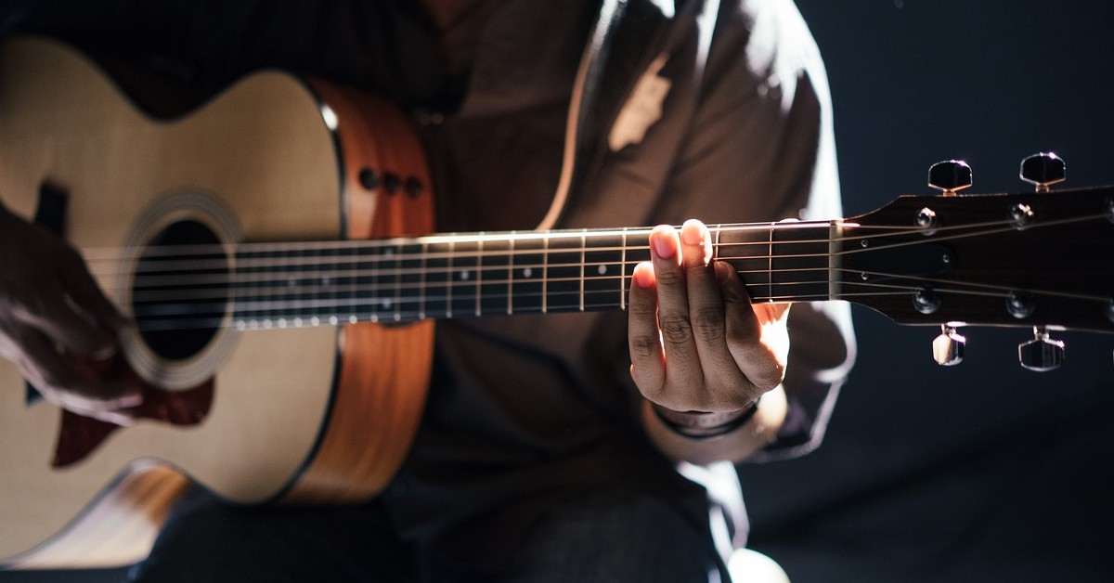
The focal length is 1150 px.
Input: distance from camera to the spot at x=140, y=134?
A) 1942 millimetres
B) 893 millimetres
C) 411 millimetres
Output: B
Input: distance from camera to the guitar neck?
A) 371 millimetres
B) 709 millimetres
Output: B
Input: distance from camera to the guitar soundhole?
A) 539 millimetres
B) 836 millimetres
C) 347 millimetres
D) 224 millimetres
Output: B
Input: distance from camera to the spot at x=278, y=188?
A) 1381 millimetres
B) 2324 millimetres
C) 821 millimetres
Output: C
